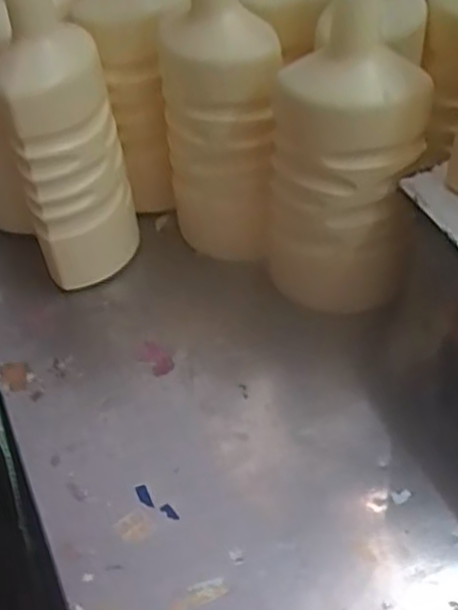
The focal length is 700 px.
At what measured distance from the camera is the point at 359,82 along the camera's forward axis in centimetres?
46.0

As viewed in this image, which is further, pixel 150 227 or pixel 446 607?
pixel 150 227

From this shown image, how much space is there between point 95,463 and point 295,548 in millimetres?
153

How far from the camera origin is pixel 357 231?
0.522 m

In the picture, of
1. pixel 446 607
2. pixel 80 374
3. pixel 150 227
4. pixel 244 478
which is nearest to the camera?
pixel 446 607

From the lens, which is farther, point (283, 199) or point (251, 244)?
point (251, 244)

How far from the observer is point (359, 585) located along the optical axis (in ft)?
1.316

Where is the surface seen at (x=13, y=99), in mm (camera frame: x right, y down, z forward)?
(-140, -129, 484)

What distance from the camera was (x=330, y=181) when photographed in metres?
0.494

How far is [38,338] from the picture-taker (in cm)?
56.0

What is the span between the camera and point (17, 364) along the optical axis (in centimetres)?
53.6

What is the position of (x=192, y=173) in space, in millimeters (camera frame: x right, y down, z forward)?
(-30, -99, 584)

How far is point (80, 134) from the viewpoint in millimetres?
527

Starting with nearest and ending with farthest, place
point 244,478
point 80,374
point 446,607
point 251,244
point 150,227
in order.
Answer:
point 446,607
point 244,478
point 80,374
point 251,244
point 150,227

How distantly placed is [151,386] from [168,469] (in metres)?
0.078

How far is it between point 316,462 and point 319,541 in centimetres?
6.2

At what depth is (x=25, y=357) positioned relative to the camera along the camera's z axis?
543mm

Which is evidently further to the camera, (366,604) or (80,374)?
(80,374)

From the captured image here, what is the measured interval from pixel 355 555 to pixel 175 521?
4.65 inches

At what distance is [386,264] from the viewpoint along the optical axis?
53.9cm

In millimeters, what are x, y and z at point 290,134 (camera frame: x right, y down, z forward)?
(41, -110, 498)

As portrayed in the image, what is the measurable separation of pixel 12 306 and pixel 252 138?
0.238 metres

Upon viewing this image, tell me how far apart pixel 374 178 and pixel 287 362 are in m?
0.144
